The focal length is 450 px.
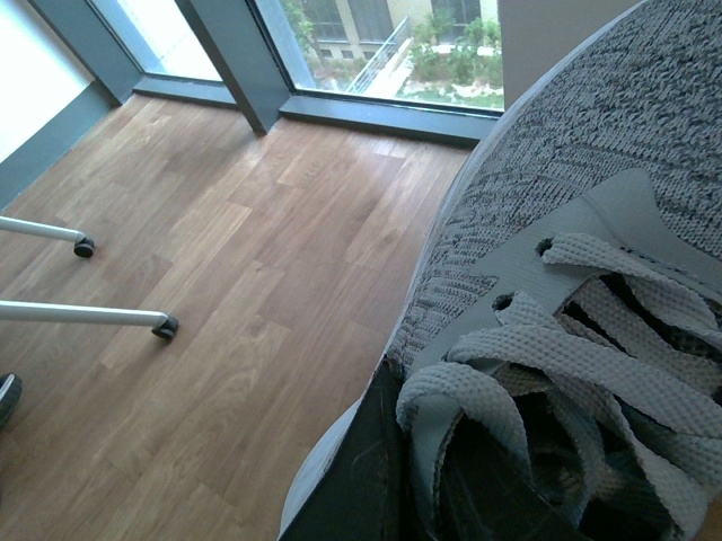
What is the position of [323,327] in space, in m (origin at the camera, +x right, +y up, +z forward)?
(-0.073, -0.098, 0.878)

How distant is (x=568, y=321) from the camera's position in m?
0.083

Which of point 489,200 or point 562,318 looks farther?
point 489,200

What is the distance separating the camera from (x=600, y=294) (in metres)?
0.085

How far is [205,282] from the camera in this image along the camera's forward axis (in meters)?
1.048

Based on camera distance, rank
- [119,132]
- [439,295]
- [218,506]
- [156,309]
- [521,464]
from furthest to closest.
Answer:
1. [119,132]
2. [156,309]
3. [218,506]
4. [439,295]
5. [521,464]

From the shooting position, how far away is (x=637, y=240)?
85 millimetres

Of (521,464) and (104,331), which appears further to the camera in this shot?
(104,331)

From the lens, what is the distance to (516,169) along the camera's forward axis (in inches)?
4.21

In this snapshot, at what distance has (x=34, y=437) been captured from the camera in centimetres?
94.6

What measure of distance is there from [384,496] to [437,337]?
34 millimetres

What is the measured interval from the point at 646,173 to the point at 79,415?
1117mm

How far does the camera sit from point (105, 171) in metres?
1.503

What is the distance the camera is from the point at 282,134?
1.308m

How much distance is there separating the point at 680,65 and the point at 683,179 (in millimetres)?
31

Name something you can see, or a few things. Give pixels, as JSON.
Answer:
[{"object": "floor-level window", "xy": [372, 46]}]

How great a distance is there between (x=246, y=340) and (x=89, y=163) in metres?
1.106

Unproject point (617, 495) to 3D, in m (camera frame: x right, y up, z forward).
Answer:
(0.049, -0.042, 0.085)
